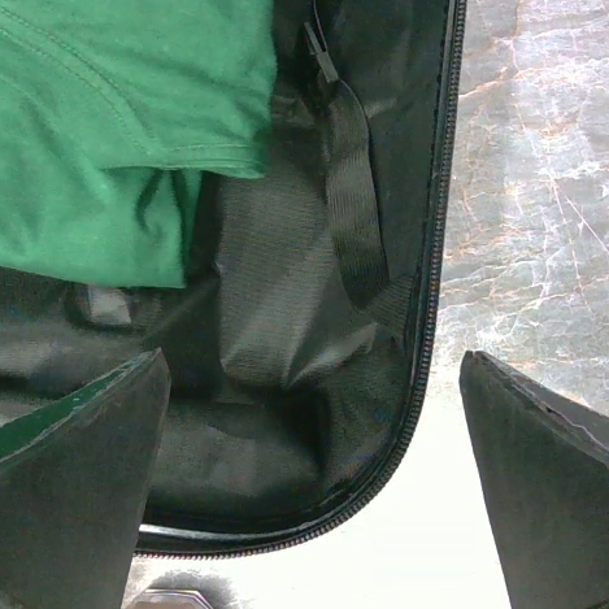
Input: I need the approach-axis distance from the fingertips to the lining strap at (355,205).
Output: 4.4 inches from the fingertips.
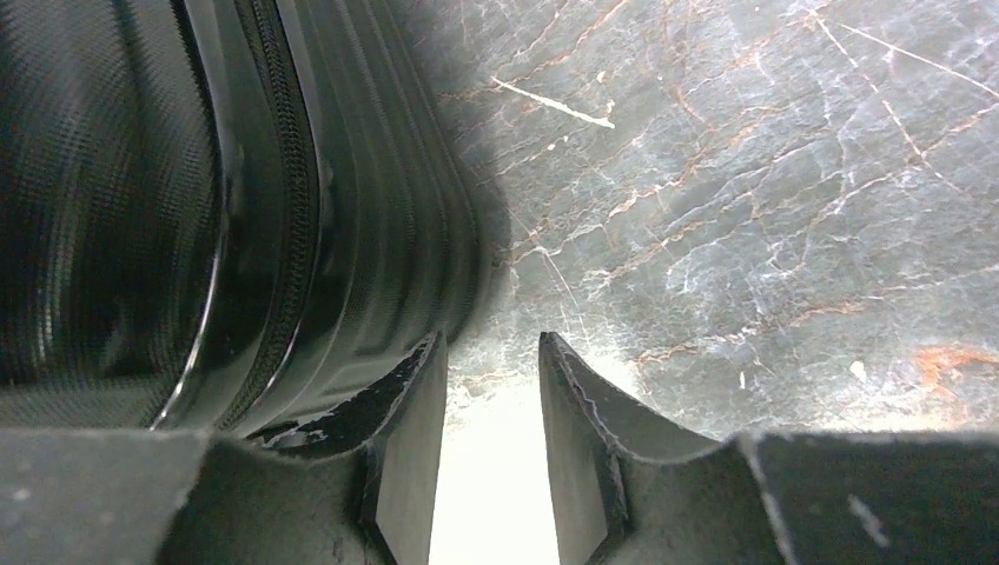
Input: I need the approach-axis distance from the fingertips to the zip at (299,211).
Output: 0.4 inches from the fingertips.
